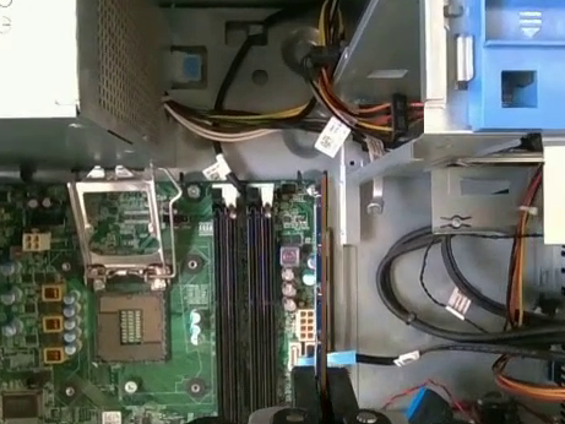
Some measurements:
How far off is the blue drive caddy at <526, 32> from whoever took this picture? [inches] -> 5.8 inches, roughly.
How far off is the CPU socket at <129, 325> from whoever took this picture? [inches] -> 11.3 inches, roughly.
How far off is the point at <175, 20> from whoever took this picture? [inches] -> 11.9 inches, roughly.
